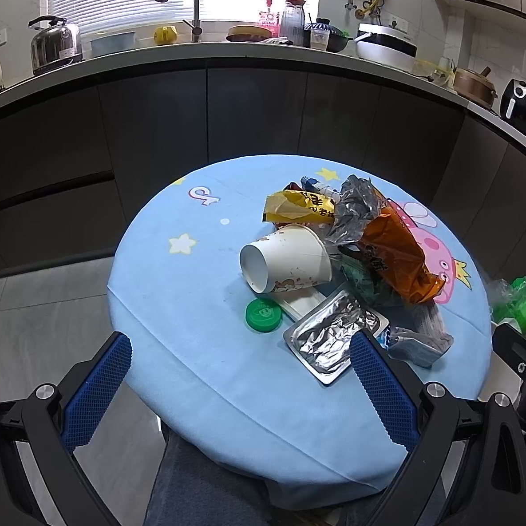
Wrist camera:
> As the frame is displayed, does the yellow wrapper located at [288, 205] sit down or up from the green lid?
up
> With the gripper camera view in mind, would the green lid be narrower than 18 mm? Reply YES or NO.
NO.
